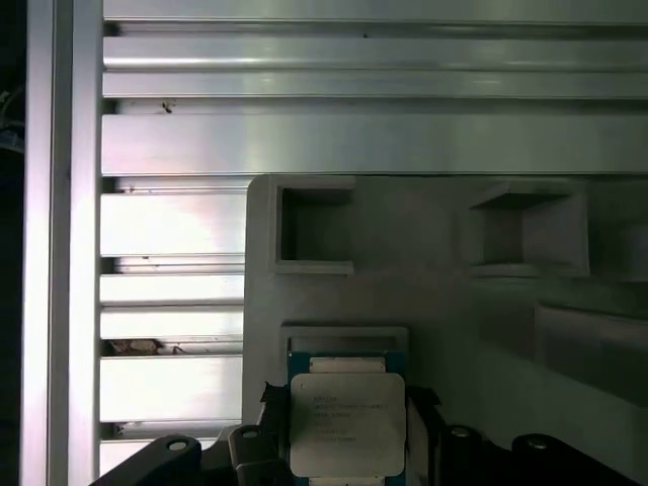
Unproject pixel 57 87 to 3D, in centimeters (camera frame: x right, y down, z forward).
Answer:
(-13.3, -8.1, 19.9)

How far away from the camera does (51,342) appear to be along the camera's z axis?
0.19 m

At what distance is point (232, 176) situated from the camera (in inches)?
7.86

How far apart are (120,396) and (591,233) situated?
246 millimetres

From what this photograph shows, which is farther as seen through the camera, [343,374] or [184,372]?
[184,372]

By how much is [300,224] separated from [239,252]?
33mm

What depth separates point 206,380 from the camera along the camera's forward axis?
19.4 cm

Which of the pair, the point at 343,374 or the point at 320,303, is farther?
the point at 320,303

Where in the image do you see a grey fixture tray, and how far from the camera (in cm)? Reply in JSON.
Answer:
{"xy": [435, 282], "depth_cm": 19.4}

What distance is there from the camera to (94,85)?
19.9 cm

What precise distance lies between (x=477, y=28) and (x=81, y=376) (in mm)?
266

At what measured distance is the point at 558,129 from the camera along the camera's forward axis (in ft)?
0.67

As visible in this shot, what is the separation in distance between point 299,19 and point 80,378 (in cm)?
20.9

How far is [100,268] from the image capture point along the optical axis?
197mm

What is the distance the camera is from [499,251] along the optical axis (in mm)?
195

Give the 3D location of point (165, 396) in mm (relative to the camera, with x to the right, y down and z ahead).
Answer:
(-76, 72, 194)

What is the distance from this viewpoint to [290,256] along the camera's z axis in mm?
180
